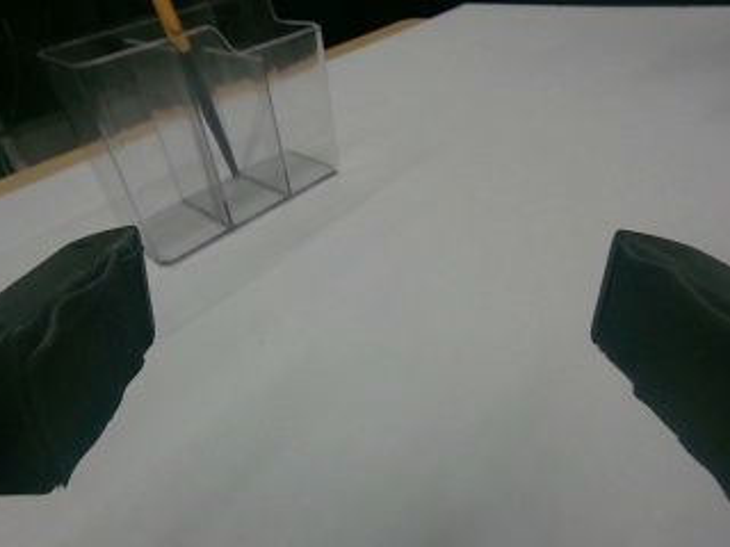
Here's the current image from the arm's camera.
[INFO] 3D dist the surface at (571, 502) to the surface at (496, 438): 3 centimeters
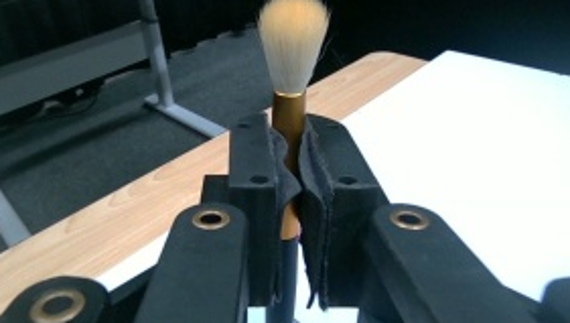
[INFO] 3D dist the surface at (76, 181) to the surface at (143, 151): 26 centimeters
